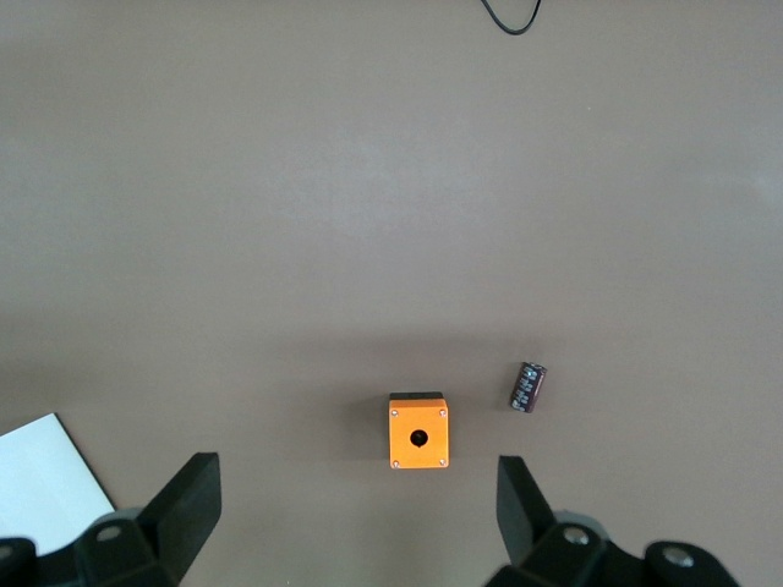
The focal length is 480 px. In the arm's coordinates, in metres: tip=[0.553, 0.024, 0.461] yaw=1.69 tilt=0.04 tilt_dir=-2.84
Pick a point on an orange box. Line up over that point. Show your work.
Orange box: at (417, 415)
Spot straight below the gripper: (386, 315)
Offset right in the picture ≈ 0.038 m
Offset up in the picture ≈ -0.115 m
Picture right, in the arm's axes = (cos(yaw), sin(yaw)) = (cos(1.69), sin(1.69)) = (-0.119, 0.993)
Picture up, in the arm's axes = (-sin(yaw), cos(yaw)) = (-0.993, -0.119)
Move = offset right · picture right + offset up · picture up = 0.038 · (-0.119, 0.993) + (-0.115) · (-0.993, -0.119) = (0.110, 0.051) m
New position = tip + move = (0.553, 0.024) + (0.110, 0.051) = (0.663, 0.075) m
Length of the move = √(0.110² + 0.051²) = 0.121 m
Lined up before moving (within 0.02 m)? 0.121 ≥ 0.02, so no
